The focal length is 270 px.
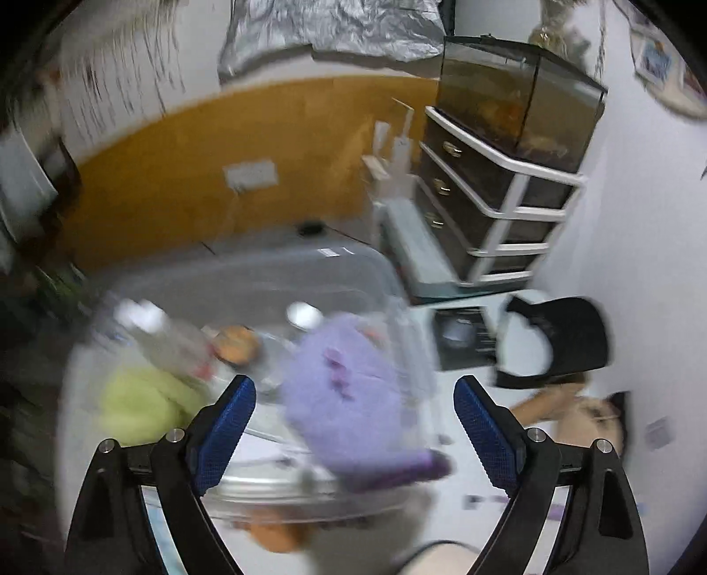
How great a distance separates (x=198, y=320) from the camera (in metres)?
0.329

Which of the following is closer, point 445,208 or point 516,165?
point 516,165

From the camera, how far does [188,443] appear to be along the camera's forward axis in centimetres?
6.5

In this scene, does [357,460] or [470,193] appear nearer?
[357,460]

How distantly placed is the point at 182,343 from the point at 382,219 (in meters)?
0.615

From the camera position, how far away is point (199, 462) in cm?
6.1

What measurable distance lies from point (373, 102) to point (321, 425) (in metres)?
0.855

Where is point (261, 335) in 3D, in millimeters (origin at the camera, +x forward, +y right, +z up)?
(360, -131, -43)

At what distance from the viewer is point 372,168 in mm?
734

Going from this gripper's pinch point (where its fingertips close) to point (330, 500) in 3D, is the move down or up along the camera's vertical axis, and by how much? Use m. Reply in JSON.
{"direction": "down", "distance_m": 0.120}

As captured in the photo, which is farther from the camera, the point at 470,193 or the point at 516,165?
the point at 470,193

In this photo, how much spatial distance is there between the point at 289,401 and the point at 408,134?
682 mm

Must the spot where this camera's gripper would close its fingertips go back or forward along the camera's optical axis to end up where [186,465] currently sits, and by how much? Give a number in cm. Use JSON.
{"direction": "back", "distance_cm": 7.0}

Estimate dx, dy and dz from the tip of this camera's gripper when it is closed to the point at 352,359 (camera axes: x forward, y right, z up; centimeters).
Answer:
(6.8, -0.4, -0.4)

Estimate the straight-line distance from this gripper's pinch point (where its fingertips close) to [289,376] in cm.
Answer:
9.4

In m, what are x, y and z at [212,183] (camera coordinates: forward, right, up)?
(0.778, -0.494, 0.415)

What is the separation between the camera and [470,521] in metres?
0.281

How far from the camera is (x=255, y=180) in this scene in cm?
81.2

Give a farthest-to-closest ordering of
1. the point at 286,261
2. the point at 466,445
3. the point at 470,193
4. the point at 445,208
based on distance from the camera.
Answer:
the point at 445,208, the point at 470,193, the point at 466,445, the point at 286,261

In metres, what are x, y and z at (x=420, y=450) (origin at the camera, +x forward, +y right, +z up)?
(0.153, 0.041, -0.093)

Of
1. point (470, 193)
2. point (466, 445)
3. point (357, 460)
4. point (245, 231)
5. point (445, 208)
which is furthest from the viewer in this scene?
point (245, 231)

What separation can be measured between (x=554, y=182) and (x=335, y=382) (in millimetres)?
479

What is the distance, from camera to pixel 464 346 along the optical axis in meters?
0.412

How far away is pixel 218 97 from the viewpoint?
554mm

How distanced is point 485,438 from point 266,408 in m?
0.384

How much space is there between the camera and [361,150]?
794mm

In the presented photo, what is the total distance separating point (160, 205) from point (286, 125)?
550 millimetres
